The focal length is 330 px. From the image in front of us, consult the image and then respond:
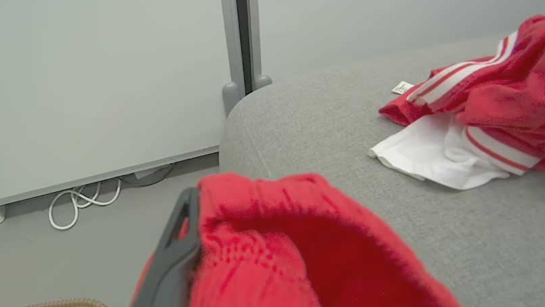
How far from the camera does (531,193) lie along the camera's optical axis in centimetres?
26.3

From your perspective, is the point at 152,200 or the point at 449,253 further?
the point at 152,200

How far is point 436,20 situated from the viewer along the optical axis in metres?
0.865

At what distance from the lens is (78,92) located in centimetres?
66.1

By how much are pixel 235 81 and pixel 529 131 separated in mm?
610

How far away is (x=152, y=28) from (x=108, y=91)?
166 mm

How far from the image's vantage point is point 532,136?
0.252 metres

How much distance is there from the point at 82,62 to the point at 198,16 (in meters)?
0.257

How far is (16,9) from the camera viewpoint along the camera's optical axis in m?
0.546

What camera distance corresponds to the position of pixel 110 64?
658mm

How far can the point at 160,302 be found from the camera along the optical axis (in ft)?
0.189

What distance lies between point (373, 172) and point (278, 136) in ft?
0.389

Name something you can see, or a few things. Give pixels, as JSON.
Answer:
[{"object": "cloth", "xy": [319, 292]}]

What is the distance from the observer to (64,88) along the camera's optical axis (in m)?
0.646

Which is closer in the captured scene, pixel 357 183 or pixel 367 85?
pixel 357 183

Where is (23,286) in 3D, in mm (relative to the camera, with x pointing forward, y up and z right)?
(596, -283, -527)

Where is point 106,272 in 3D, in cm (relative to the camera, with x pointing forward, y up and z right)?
(62.9, -25.0, -34.6)

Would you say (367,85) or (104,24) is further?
(104,24)
